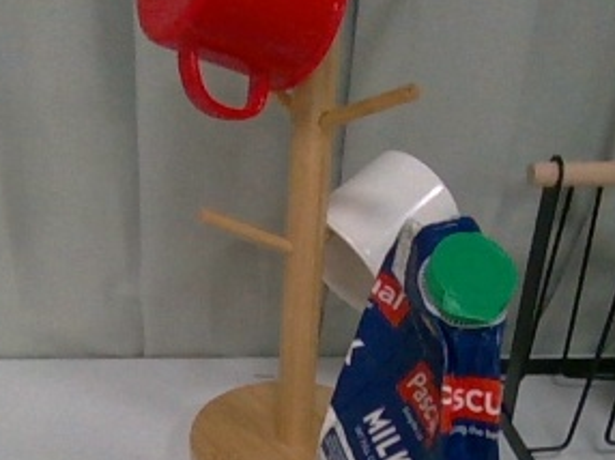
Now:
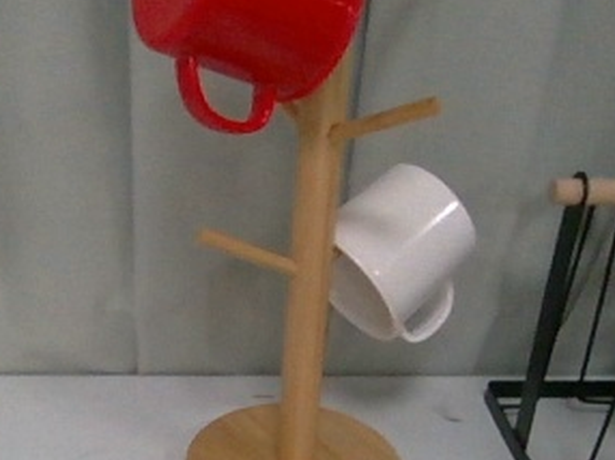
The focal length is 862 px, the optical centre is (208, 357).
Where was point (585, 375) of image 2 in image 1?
[569, 352]
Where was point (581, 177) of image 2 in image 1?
[557, 160]
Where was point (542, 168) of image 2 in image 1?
[524, 155]
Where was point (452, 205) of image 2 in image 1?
[437, 188]
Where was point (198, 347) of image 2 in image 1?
[202, 329]
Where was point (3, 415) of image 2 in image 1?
[17, 395]
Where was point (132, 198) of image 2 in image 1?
[137, 187]
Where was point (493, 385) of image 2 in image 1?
hidden
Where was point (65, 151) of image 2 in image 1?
[75, 143]
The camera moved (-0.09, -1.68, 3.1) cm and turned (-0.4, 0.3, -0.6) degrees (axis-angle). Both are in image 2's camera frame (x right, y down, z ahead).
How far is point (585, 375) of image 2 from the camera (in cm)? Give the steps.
Match in image 1: (569, 352)
Lens distortion: small
Corrected for the turn = (569, 352) rotated by (0.4, -0.3, 0.6) degrees = (564, 350)
Shift in y = 350 − 375 = -25 px
Pixels from centre = 350 − 357 = -7 px
Depth = (focal length × move down − pixels from centre × move ahead) / shift = (862 × (-1.68) − (-7) × 3.1) / (-25) = (-1448.16 − (-21.7)) / (-25) = -1426.46 / (-25) = 57.1 cm
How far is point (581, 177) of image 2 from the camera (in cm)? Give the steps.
Match in image 1: (557, 160)
Lens distortion: small
Corrected for the turn = (557, 160) rotated by (0.4, -0.3, 0.6) degrees = (554, 158)
Shift in x = 554 − 581 = -27 px
Pixels from centre = 554 − 208 = 346 px
Depth = (focal length × move right − pixels from centre × move ahead) / shift = (862 × (-0.09) − 346 × 3.1) / (-27) = (-77.58 − 1072.6) / (-27) = -1150.18 / (-27) = 42.6 cm
